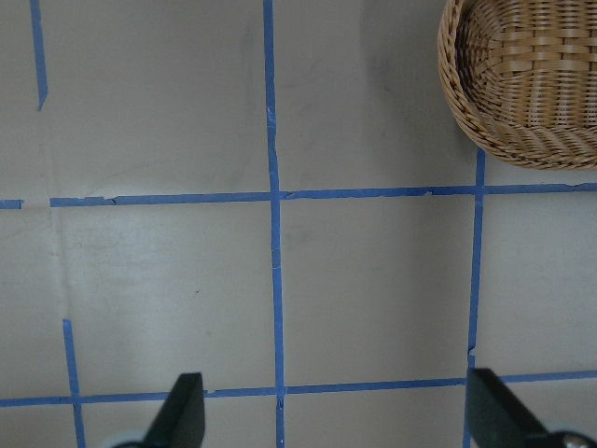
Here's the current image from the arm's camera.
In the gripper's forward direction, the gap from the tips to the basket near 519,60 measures 12.9 inches.
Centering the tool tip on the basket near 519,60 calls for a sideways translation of 8.7 inches to the right.
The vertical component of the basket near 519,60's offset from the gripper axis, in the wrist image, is 7.8 inches up.
